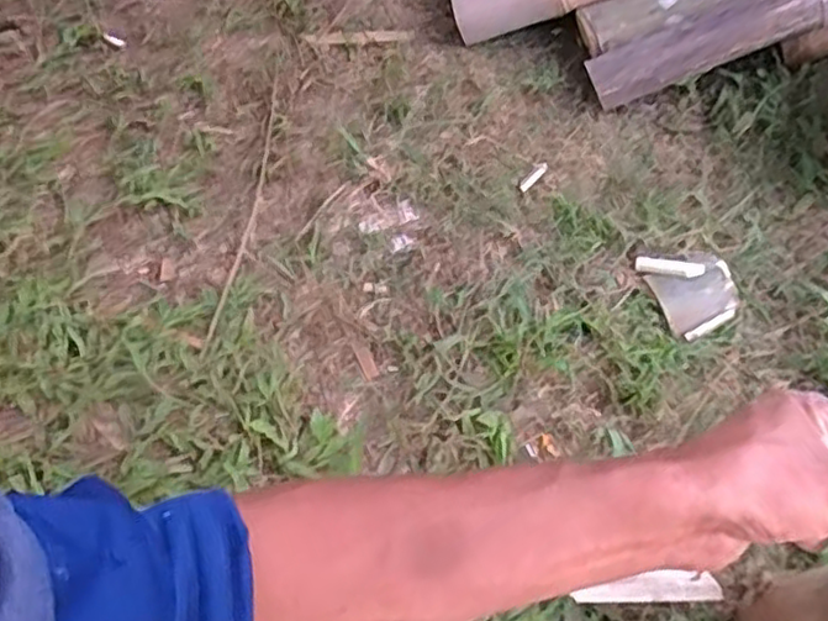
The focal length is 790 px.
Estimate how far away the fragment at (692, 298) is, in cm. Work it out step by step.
Opposite edges: (635, 272), (730, 272)
Actual size ≈ 8.3 cm
Size in the image = 730 - 635 = 95 px
Distance from the camera = focal length * actual size / size in the image = 790 * 8.3 / 95 = 69.0 cm
